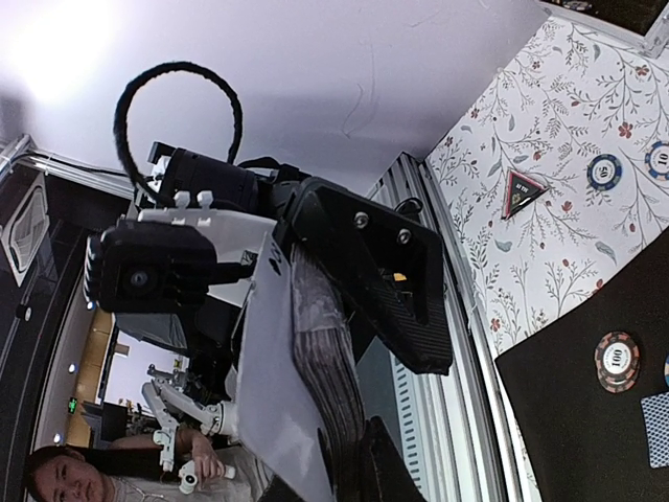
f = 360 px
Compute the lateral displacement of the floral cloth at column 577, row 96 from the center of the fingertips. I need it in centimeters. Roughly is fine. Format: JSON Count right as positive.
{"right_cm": 28}
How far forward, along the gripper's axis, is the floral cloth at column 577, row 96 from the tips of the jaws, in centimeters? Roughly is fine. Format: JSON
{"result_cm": 30}
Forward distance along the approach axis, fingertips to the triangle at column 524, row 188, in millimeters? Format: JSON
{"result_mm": 298}
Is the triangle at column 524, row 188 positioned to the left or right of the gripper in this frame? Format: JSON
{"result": "right"}
